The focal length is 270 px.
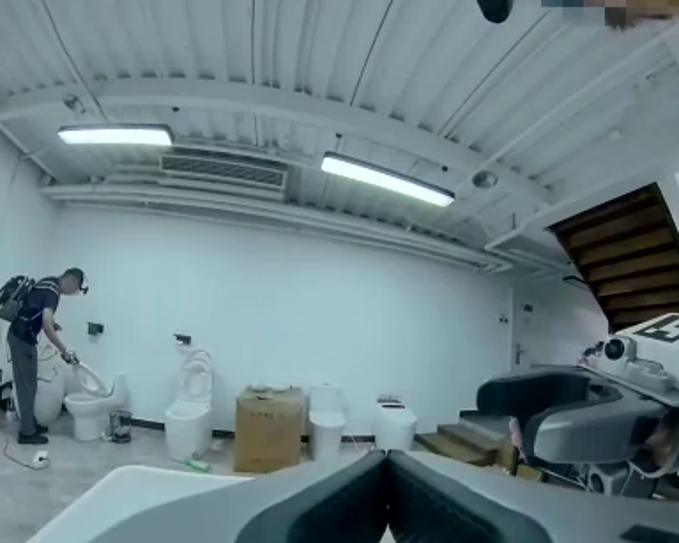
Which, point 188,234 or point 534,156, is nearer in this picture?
point 534,156

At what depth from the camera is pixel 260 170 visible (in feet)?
8.39

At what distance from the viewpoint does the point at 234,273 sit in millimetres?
3118

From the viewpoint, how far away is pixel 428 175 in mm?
2553

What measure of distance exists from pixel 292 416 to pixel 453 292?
2682 millimetres

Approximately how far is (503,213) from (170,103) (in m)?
3.38

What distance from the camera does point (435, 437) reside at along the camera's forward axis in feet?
9.07

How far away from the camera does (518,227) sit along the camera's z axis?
2588 mm

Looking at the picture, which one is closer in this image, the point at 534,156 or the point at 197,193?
the point at 534,156

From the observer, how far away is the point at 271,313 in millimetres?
3076

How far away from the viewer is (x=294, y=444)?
207.4cm

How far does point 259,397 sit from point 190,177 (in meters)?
2.29

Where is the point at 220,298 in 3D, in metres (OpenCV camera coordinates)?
(-1.384, 0.280, 3.021)

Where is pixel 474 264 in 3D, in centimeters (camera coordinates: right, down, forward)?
(196.2, -14.4, 361.0)

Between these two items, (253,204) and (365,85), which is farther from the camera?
(253,204)

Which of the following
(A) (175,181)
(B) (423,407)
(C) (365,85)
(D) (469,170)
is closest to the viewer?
(C) (365,85)

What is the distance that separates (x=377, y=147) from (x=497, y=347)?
10.702 feet

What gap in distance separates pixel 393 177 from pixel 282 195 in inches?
48.63

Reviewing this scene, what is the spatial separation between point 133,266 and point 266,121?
229.6cm

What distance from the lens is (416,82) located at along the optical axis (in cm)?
163.1

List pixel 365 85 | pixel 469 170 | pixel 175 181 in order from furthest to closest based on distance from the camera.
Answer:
pixel 175 181 > pixel 469 170 > pixel 365 85

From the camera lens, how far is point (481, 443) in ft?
7.50

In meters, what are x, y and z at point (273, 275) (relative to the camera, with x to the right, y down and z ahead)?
(-0.786, 0.034, 3.188)
